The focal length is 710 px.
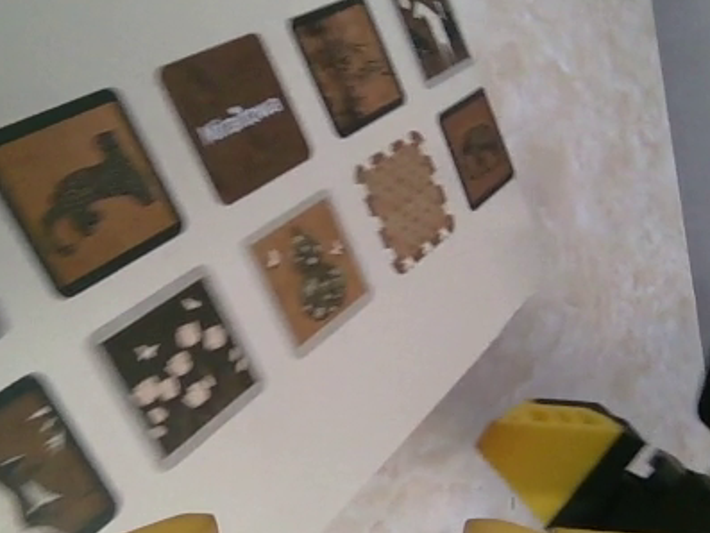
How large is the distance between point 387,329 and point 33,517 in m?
0.119

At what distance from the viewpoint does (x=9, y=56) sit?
153 mm

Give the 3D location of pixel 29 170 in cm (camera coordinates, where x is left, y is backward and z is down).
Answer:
(7.2, -15.3, -2.1)

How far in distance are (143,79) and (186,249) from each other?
0.143 feet

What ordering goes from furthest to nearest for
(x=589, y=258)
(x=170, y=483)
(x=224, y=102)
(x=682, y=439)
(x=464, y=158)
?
(x=682, y=439) > (x=589, y=258) > (x=464, y=158) > (x=224, y=102) > (x=170, y=483)

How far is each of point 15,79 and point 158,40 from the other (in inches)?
1.56

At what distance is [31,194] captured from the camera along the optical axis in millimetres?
153

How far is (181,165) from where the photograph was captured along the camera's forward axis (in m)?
0.181

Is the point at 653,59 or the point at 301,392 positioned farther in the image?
the point at 653,59

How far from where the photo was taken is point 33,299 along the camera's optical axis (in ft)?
0.494

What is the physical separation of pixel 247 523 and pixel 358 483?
42 millimetres

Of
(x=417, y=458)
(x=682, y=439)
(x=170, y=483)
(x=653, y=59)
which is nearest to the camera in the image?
(x=170, y=483)

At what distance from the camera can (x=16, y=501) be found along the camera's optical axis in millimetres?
143

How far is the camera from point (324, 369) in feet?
0.682

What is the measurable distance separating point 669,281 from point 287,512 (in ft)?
1.655

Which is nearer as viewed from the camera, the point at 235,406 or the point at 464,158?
the point at 235,406

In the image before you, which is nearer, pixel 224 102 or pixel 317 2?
pixel 224 102

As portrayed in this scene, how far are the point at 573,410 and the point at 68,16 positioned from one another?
0.846ft

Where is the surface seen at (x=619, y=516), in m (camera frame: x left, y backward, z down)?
(-0.118, -0.311, 0.111)

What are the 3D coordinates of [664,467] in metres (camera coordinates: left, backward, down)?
(-0.137, -0.311, 0.089)

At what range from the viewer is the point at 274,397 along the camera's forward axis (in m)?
0.194

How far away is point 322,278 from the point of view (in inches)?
8.29

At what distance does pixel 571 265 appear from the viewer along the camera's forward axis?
1.605 ft
